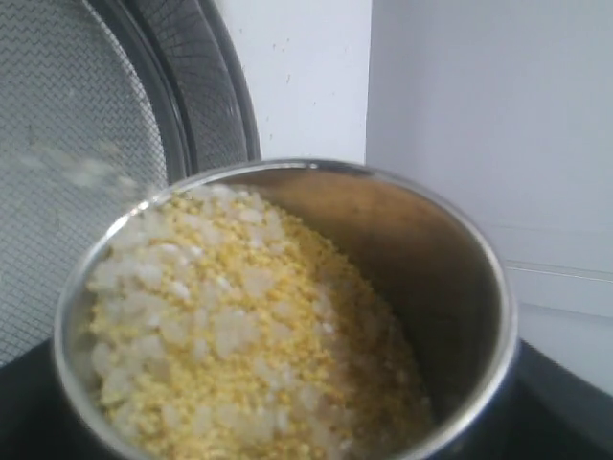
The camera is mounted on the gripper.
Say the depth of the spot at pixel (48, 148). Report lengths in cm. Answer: It's 18.4 centimeters away.
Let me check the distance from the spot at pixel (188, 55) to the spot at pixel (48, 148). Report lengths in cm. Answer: Roughly 6.6 centimeters.
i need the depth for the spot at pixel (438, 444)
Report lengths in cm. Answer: Its depth is about 6.0 centimeters.
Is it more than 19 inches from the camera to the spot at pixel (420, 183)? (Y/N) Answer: Y.
